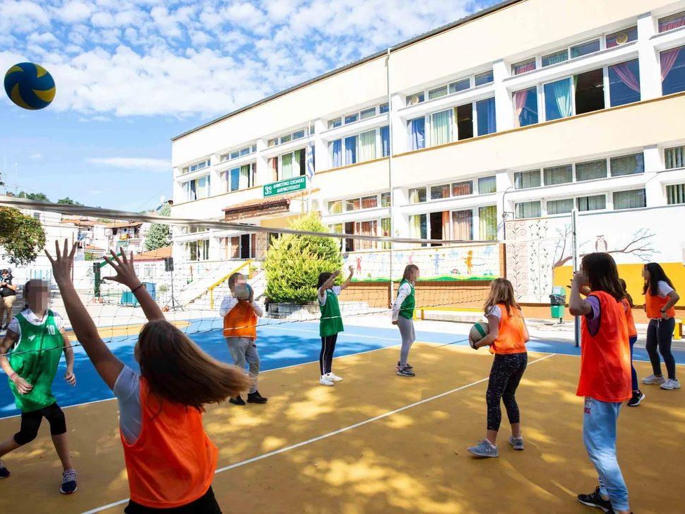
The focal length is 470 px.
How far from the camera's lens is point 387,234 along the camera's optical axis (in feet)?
63.4

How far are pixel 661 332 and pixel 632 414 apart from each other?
4.98 ft

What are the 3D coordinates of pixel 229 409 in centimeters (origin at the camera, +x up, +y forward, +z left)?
(-190, 585, 140)

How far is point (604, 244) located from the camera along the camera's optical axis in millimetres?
12901

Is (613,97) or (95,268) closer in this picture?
(613,97)

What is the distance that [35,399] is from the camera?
12.4 feet

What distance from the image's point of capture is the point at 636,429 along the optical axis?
4.87 m

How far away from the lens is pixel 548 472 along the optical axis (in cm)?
392

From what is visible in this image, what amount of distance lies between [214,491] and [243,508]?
47 centimetres

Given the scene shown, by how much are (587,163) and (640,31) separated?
3733 mm

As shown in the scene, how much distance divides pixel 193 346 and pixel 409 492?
2494 mm

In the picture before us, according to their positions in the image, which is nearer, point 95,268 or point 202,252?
point 95,268

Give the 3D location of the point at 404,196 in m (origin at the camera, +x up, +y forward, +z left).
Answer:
(2.38, 18.56, -2.46)

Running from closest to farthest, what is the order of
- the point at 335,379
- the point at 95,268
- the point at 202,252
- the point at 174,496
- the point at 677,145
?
the point at 174,496, the point at 335,379, the point at 677,145, the point at 95,268, the point at 202,252

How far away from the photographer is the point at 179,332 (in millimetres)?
1951

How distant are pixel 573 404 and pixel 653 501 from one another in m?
2.47

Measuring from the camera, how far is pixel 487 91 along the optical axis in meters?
16.3

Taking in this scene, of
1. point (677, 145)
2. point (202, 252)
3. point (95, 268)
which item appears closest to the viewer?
point (677, 145)

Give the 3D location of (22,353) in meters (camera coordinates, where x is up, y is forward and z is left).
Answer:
(-0.77, 3.79, 2.58)

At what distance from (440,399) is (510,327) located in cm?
227

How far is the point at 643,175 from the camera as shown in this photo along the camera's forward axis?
13.0 metres

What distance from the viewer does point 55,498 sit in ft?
11.8

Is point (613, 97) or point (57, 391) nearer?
point (57, 391)
